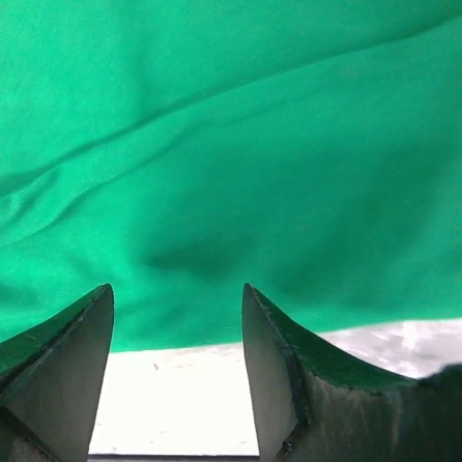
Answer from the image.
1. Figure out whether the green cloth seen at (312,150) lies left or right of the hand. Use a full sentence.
To bring the tool in line with the green cloth, nudge it right.
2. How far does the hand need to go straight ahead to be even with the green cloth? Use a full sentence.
Projected onto the approach axis, the distance from the fingertips to the green cloth comes to 0.034m.
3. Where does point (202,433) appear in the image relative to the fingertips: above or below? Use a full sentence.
In the image, point (202,433) is below the fingertips.
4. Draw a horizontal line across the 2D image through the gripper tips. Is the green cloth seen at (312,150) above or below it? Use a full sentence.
In the 2D image, the green cloth seen at (312,150) is above the gripper tips.
